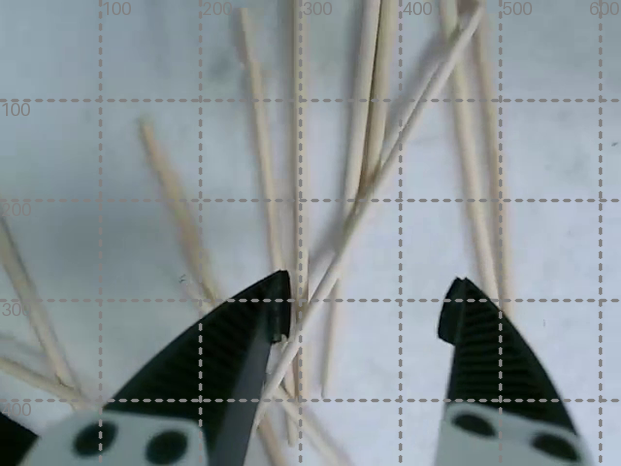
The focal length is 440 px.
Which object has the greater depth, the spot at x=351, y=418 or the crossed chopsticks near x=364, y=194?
Farther: the spot at x=351, y=418
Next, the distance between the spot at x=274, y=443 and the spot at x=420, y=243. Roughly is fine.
Just about 128 mm.
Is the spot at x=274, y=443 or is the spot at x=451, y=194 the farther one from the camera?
The farther one is the spot at x=274, y=443.
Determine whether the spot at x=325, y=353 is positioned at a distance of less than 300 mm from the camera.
yes
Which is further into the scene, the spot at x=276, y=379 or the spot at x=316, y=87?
The spot at x=276, y=379, by depth.
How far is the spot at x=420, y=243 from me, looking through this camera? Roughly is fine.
Around 198 mm.
